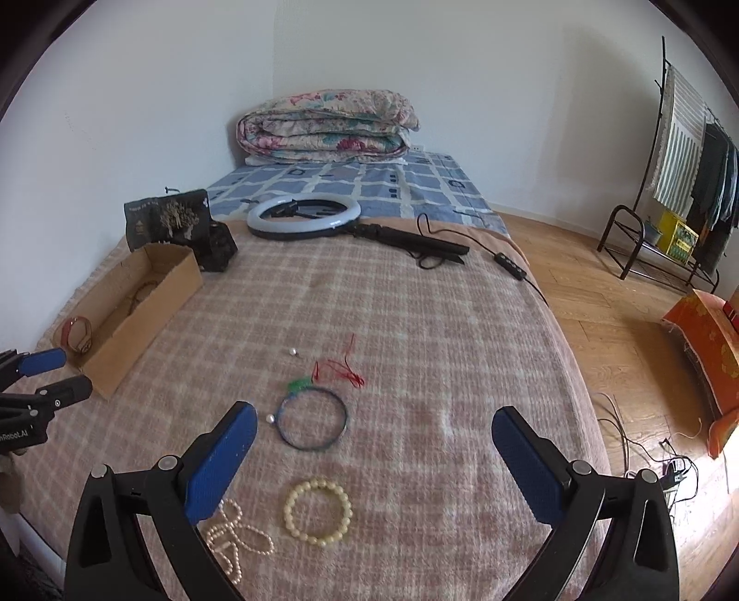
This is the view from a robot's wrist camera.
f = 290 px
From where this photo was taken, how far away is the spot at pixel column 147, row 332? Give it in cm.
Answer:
About 30.2 centimetres from the camera.
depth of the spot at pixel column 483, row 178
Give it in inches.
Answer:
About 58.8 inches.
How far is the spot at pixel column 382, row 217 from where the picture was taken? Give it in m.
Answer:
Depth: 0.593 metres.
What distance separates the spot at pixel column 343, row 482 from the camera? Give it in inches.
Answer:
The depth is 8.9 inches.
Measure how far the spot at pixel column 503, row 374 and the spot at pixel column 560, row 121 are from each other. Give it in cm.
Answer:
They're about 184.4 centimetres apart.
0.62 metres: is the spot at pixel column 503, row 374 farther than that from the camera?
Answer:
nope
